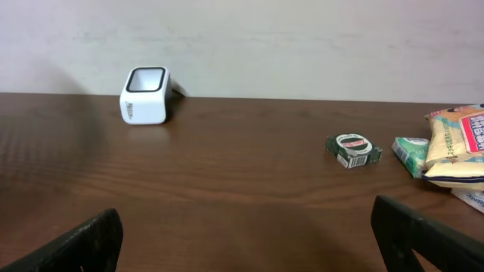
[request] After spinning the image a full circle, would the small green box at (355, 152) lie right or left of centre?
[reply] Right
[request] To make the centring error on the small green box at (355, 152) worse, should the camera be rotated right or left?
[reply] Left
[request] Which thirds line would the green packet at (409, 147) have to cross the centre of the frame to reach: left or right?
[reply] Left
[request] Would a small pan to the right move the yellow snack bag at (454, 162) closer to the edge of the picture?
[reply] No
